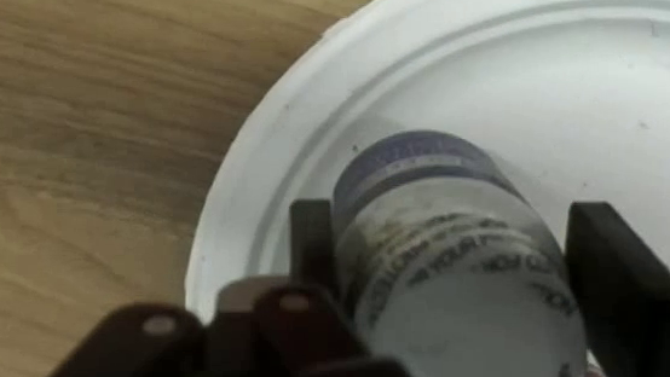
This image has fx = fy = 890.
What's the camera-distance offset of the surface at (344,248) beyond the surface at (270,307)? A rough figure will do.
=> 4 cm
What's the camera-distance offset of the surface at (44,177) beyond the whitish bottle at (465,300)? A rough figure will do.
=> 11 cm
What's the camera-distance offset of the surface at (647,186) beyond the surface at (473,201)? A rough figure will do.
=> 9 cm
